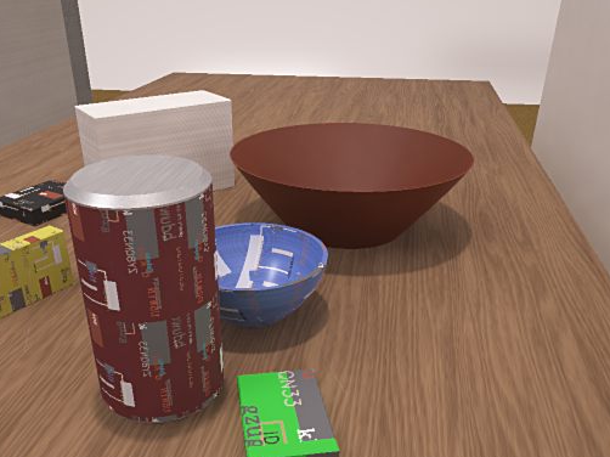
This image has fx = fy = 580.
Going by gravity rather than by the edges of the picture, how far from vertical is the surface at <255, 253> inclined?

31°

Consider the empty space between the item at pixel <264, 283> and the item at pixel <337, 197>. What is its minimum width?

3 centimetres

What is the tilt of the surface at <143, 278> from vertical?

0°

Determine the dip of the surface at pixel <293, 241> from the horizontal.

74°

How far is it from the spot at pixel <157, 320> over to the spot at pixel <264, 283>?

16 centimetres

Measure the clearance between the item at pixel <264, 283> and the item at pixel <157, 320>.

1 centimetre

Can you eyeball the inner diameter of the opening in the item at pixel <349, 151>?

20 centimetres

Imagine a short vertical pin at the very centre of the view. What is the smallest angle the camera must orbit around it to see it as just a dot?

67°

